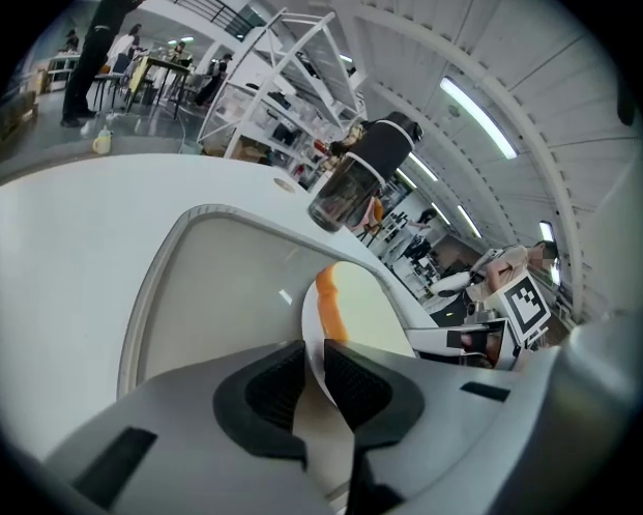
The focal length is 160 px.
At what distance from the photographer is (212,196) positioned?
159 millimetres

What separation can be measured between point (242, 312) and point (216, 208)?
11.8cm

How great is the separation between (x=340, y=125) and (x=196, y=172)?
2.953m

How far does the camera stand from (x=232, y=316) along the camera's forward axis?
9.5cm

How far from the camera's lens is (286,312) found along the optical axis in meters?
0.126

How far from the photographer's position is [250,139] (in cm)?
137.3

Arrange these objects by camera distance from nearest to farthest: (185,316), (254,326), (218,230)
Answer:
(185,316), (254,326), (218,230)

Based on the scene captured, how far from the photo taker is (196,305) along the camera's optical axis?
82 millimetres

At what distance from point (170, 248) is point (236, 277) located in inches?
2.25

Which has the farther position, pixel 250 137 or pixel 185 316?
pixel 250 137

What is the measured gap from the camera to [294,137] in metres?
2.391

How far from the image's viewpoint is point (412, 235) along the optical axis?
10.250ft

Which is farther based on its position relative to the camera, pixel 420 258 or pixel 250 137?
pixel 420 258

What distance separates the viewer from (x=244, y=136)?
49.17 inches

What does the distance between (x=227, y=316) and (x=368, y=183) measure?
0.276 metres

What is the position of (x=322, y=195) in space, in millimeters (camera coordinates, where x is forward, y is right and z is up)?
(287, 2, 118)

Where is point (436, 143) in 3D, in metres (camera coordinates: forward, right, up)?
(2.585, 2.535, 2.516)

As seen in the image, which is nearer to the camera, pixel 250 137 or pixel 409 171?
pixel 250 137

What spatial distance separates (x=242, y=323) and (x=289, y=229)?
0.470ft

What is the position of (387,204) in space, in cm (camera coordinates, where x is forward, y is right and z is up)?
(451.4, 203.4, 162.6)

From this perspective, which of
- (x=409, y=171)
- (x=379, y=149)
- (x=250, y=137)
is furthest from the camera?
(x=409, y=171)

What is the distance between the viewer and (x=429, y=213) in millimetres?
2952

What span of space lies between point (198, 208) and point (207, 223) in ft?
0.073
